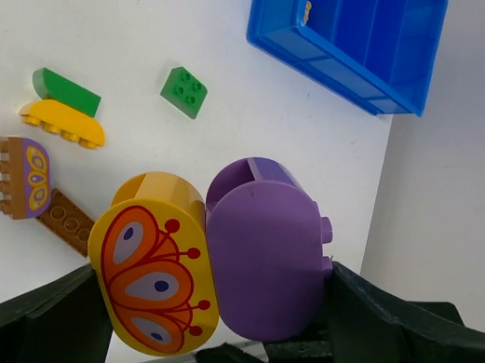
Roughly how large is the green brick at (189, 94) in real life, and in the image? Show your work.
Physical span ≈ 4.4 cm
Opposite edges: (168, 78), (202, 104)
Span in pixels = √((202 - 168)² + (104 - 78)²) = 43 px
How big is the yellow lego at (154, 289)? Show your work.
Physical span ≈ 6.7 cm
Opposite edges: (139, 175), (163, 355)
Span in pixels = √((163 - 139)² + (355 - 175)²) = 182 px
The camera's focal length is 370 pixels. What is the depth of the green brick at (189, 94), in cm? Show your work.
Distance = focal length · physical span / span in pixels = 370 · 4.4 / 43 = 37.9 cm
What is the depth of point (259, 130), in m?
0.480
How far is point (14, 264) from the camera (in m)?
0.315
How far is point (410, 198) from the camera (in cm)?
71.8
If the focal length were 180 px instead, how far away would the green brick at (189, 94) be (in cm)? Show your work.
Distance = focal length · physical span / span in pixels = 180 · 4.4 / 43 = 18.4 cm
